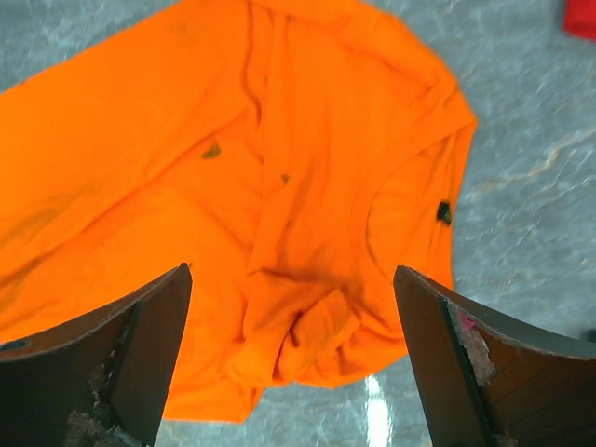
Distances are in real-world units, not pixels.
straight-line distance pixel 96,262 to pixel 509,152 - 40.6 centimeters.
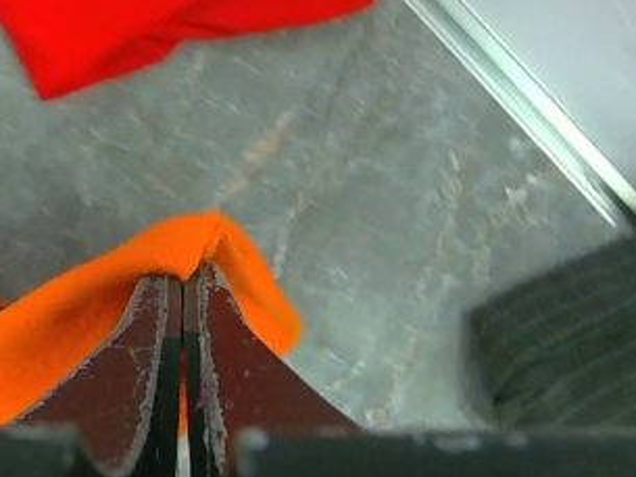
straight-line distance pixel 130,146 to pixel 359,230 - 11.4 centimeters.
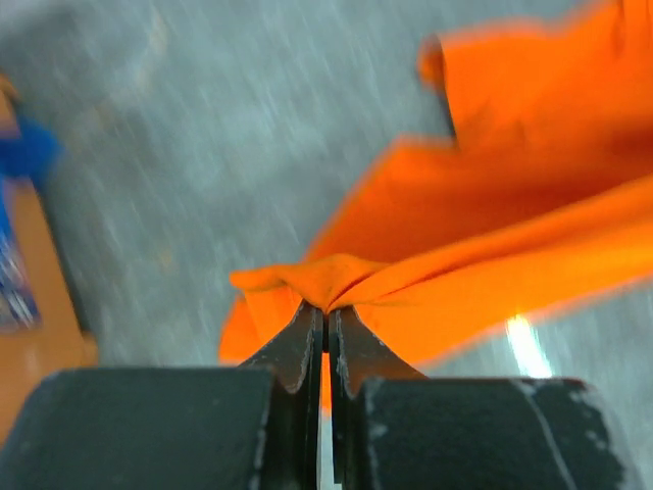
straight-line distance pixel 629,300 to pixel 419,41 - 26.8 centimeters.
